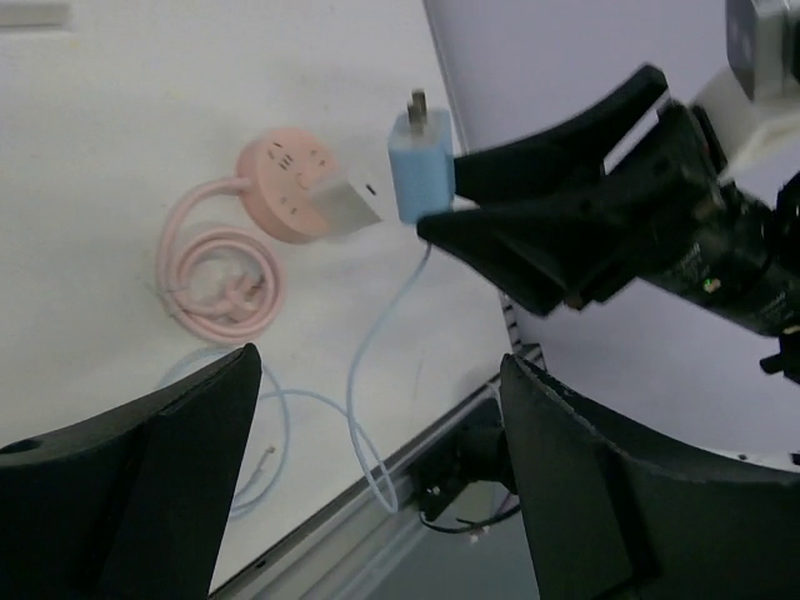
- Suppose a light puff of air blows the pink socket slightly toward the camera's right. Do the pink socket and the light-blue plug end up further apart or closer together?
= closer together
- If the pink socket is tapped gently on its left side as the camera sees it, so it shifts a bit, are the light-blue plug and the pink socket further apart or closer together afterwards?
= closer together
